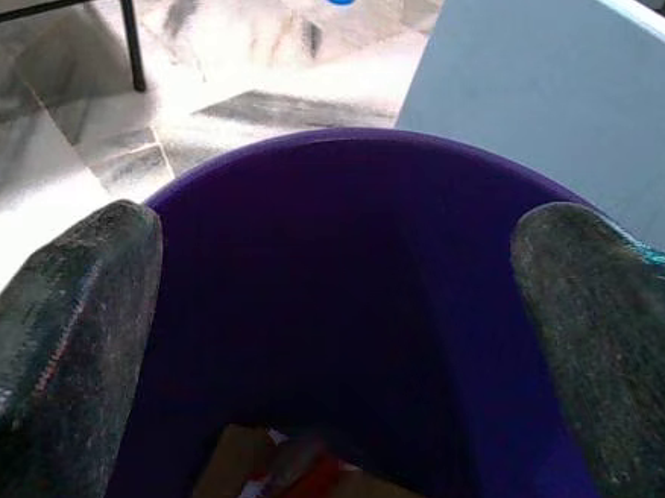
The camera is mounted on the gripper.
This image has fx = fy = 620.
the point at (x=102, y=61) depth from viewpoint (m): 1.120
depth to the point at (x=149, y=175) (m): 0.994
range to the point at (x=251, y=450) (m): 0.493
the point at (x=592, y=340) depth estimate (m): 0.081
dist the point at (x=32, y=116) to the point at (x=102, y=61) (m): 0.182
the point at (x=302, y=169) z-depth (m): 0.293
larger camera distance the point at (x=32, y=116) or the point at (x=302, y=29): point at (x=302, y=29)
